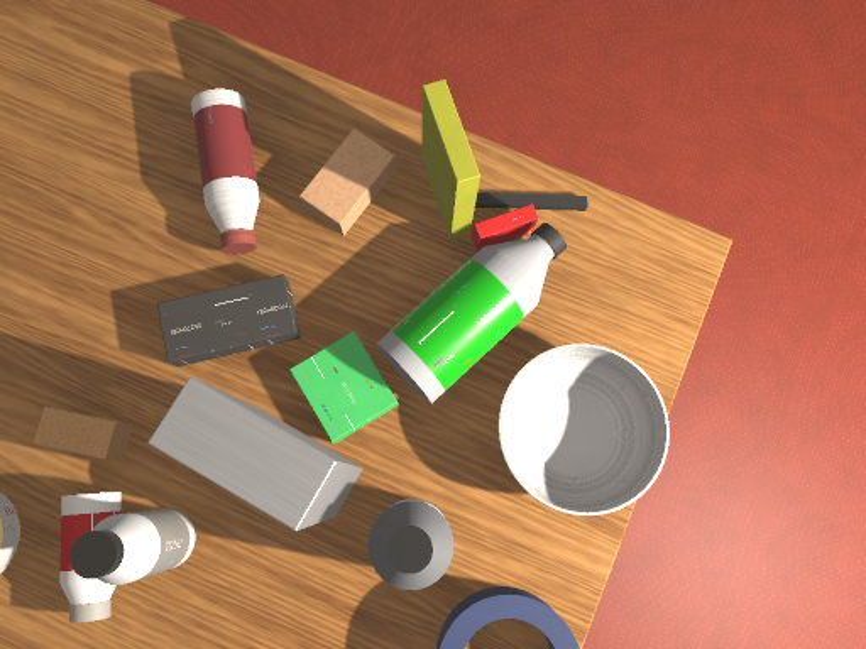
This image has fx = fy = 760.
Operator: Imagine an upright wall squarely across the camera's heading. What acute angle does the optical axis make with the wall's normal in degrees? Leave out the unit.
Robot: 78
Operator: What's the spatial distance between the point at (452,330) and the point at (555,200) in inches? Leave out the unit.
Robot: 6.8
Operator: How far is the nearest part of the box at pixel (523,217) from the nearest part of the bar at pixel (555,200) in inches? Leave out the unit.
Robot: 0.4
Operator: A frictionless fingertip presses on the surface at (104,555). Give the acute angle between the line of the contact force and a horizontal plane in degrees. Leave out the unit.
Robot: 90
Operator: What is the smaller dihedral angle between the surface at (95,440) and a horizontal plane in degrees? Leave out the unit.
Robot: 0
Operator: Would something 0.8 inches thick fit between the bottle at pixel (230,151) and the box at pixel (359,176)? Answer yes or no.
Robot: yes
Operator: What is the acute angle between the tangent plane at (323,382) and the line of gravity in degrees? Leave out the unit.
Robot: 90
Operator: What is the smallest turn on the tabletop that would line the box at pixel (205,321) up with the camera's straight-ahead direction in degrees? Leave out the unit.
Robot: 73
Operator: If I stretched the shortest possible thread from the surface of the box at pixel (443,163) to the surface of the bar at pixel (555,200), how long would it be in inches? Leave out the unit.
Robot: 0.4
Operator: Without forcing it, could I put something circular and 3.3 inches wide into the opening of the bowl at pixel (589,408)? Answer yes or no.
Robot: yes
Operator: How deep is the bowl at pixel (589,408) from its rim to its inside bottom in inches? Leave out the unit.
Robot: 2.1
